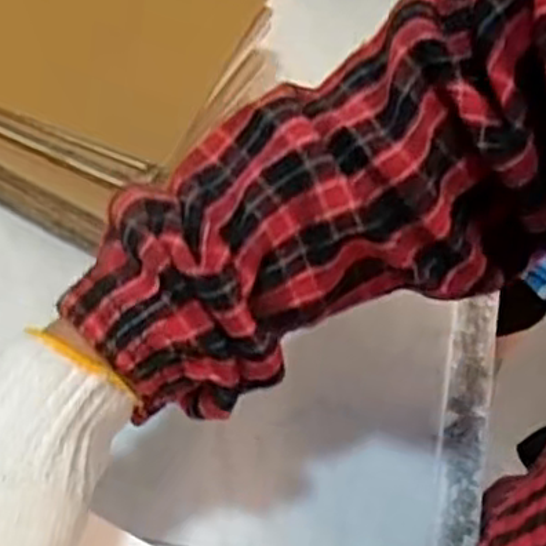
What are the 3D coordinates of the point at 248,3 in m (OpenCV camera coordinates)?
(-0.015, -0.156, 0.559)

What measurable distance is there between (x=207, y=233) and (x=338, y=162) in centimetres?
5.1

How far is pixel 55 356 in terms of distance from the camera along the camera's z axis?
295 millimetres

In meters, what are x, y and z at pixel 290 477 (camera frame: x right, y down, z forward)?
(0.009, 0.098, 0.426)

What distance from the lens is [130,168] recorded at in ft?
1.531

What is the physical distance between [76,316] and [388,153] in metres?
0.117

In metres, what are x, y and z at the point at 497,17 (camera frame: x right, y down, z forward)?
(0.070, -0.079, 0.307)

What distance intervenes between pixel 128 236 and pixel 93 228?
186 mm

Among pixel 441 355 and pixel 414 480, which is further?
pixel 441 355

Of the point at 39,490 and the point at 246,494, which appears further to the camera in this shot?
the point at 246,494

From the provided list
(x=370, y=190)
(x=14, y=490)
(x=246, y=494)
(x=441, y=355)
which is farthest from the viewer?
(x=441, y=355)

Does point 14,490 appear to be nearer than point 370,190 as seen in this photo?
Yes

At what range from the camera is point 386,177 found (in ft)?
1.027

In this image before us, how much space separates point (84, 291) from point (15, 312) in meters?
0.179

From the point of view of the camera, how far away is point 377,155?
12.26 inches

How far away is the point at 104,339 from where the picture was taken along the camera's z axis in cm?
29.8

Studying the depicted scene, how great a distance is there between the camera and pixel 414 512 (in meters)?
0.430

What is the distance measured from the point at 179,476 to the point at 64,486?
14.1 centimetres

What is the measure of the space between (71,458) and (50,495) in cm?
1.4

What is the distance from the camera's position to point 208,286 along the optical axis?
294mm

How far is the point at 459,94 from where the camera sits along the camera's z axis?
30.6 centimetres

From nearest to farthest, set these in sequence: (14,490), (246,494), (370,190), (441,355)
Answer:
(14,490) → (370,190) → (246,494) → (441,355)

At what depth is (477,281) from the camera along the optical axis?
336 mm
